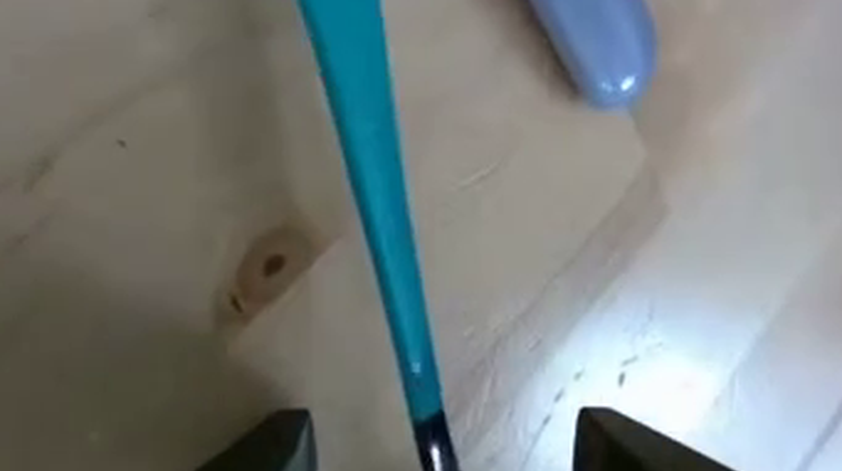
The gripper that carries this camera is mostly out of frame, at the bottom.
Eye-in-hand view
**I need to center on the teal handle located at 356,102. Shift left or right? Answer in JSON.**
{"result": "left"}

